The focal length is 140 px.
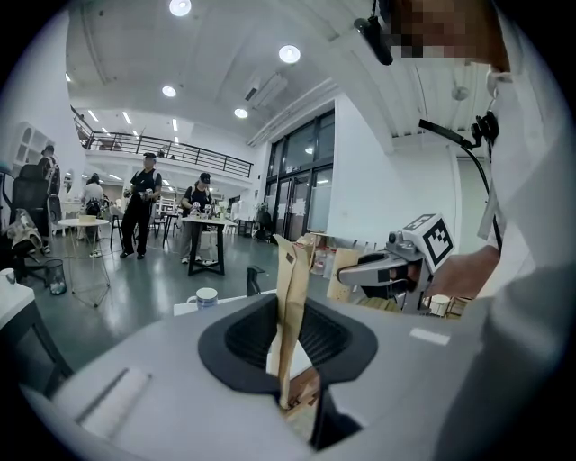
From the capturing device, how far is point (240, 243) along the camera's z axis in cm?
428.4

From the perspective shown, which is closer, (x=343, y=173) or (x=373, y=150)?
(x=373, y=150)

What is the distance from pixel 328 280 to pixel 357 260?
2.223 metres

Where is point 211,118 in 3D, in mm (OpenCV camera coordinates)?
(-3307, -4890, 4612)

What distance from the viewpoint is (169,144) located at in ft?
13.734

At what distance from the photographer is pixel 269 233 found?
5.273 m

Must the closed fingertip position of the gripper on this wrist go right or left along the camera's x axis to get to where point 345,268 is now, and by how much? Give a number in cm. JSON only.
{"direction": "right", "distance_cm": 8.4}

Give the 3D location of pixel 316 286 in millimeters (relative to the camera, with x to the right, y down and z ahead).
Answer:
(458, 872, 1888)

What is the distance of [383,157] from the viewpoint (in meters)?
2.069

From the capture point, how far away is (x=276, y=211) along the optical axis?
16.828 ft

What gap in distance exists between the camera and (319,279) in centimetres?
217.7

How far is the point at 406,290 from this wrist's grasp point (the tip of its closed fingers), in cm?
19.0

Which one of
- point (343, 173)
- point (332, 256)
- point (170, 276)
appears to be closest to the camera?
point (170, 276)

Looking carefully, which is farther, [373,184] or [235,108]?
[235,108]

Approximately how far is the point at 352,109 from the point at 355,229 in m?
2.948

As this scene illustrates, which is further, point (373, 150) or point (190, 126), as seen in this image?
point (190, 126)

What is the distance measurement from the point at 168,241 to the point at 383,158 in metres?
5.184

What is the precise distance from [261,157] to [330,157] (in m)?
3.781

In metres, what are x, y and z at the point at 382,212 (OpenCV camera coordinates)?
(1.743, -0.285, 2.114)

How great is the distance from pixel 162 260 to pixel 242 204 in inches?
199.46

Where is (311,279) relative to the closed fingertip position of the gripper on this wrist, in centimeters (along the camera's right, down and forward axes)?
(43.4, 81.1, 205.1)

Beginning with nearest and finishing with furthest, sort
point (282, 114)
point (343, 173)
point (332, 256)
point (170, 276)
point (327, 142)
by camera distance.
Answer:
point (170, 276)
point (332, 256)
point (343, 173)
point (327, 142)
point (282, 114)

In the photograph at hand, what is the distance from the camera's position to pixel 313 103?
3424mm

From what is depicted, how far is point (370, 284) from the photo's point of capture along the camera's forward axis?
6.73 inches

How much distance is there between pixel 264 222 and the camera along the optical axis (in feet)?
16.164

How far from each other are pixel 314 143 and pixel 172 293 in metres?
4.802

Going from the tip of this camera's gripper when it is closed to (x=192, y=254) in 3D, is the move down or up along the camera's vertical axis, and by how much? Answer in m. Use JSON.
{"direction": "down", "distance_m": 0.288}
